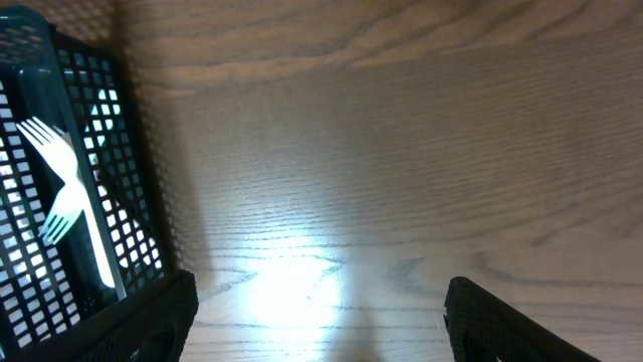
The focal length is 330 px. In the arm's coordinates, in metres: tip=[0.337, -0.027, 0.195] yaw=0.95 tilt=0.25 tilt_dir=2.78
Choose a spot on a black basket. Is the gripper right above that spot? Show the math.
Black basket: pixel (63, 84)
Spot straight below the gripper: (334, 175)
Gap right in the image ≈ -0.181 m
Gap up in the image ≈ 0.072 m
Image right, in the arm's axes = (cos(yaw), sin(yaw)) = (cos(0.95), sin(0.95)) = (0.582, 0.813)
Image up, in the arm's axes = (-sin(yaw), cos(yaw)) = (-0.813, 0.582)
Move = gap right × image right + gap up × image up = -0.181 × (0.582, 0.813) + 0.072 × (-0.813, 0.582) = (-0.164, -0.105) m
Goal = tip + move = (0.337, -0.027) + (-0.164, -0.105) = (0.173, -0.132) m
Distance to move = √((-0.164)² + (-0.105)²) = 0.195 m
Lined up (within 0.02 m)? 0.195 ≥ 0.02, so no
